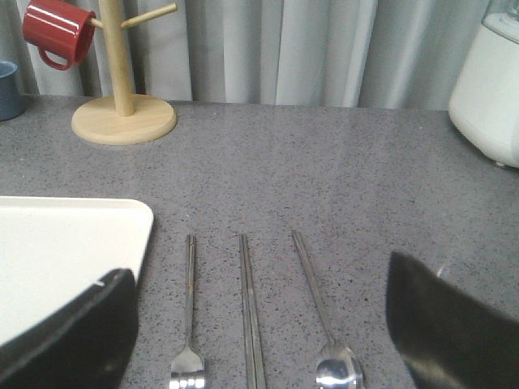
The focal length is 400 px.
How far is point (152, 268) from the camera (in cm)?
37.8
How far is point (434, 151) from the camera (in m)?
0.59
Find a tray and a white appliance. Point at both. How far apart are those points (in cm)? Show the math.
Tray: at (60, 243), depth ≈ 39.3 cm
White appliance: at (483, 104), depth ≈ 54.1 cm
Difference in the image plane ≈ 52.3 cm
Depth difference = 54.1 - 39.3 = 14.8 cm
Distance = sqrt(difference in the image plane^2 + depth difference^2) = sqrt(52.3^2 + 14.8^2) = 54.4 cm
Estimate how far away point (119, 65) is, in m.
0.55
